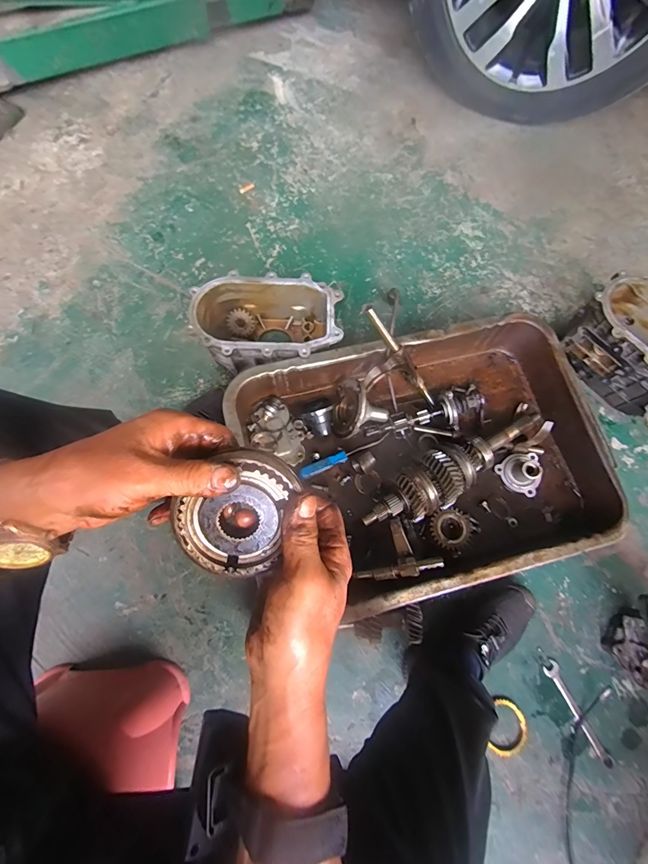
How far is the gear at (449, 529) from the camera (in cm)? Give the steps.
Edge pixels: (427, 528), (477, 528)
Actual size across the view ~ 9.2 cm
Size in pixels = 477 - 427 = 50 px
Focal length ~ 370 px
Depth = focal length * actual size / size in pixels = 370 * 9.2 / 50 = 68.1 cm
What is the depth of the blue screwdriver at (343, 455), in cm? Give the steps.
Edge pixels: (298, 475), (388, 435)
Actual size across the view ~ 19.1 cm
Size in pixels = sqrt((388 - 298)**2 + (475 - 435)**2) = 98 px
Depth = focal length * actual size / size in pixels = 370 * 19.1 / 98 = 72.1 cm
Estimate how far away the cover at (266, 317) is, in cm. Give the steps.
Edge pixels: (194, 331), (344, 295)
Actual size across the view ~ 30.3 cm
Size in pixels = sqrt((344 - 194)**2 + (331 - 295)**2) = 154 px
Depth = focal length * actual size / size in pixels = 370 * 30.3 / 154 = 72.8 cm
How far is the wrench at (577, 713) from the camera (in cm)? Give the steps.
Edge pixels: (544, 658), (612, 766)
Actual size across the view ~ 21.8 cm
Size in pixels = sqrt((612 - 544)**2 + (766 - 658)**2) = 128 px
Depth = focal length * actual size / size in pixels = 370 * 21.8 / 128 = 63.0 cm
